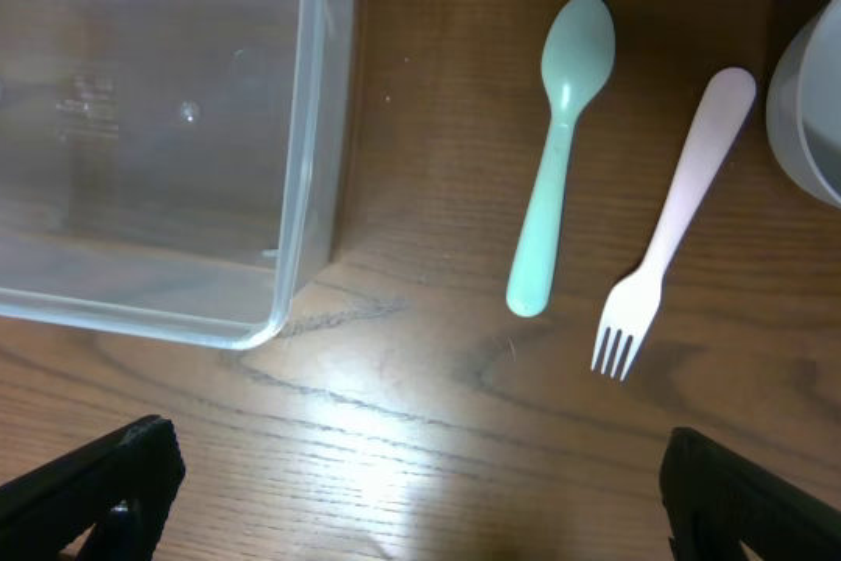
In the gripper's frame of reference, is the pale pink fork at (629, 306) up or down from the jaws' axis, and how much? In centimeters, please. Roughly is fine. Down by 5 cm.
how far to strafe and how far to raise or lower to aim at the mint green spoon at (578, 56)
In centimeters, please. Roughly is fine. Right by 8 cm, up by 7 cm.
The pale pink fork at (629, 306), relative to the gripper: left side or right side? Right.
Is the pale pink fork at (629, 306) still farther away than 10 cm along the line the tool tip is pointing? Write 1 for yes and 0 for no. 1
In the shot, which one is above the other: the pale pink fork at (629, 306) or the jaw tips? The pale pink fork at (629, 306).
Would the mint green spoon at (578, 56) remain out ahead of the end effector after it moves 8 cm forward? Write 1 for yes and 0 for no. 1
